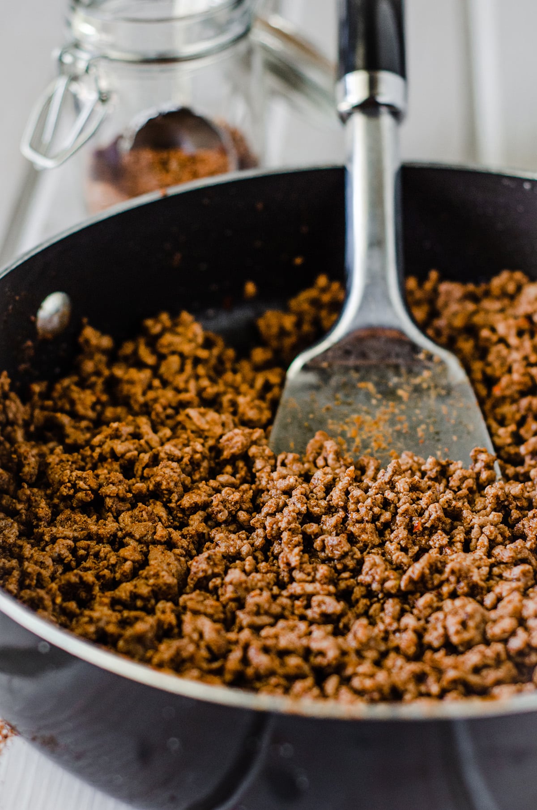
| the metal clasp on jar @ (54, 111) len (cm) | 5.0 |
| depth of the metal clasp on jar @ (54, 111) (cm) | 49.2 |
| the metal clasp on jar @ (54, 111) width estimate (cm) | 2.7 |
